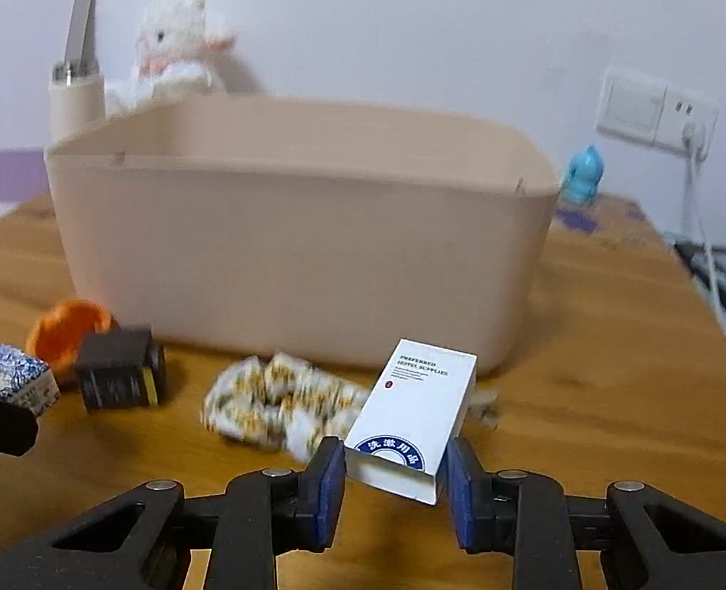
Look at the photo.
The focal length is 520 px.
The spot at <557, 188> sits 0.236 m from the camera.
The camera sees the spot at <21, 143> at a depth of 0.715 m.
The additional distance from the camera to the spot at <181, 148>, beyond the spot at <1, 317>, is 0.099 m.
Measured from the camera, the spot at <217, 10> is 0.667 m away.
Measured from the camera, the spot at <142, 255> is 0.262 m away.
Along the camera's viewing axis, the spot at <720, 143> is 0.603 m out.
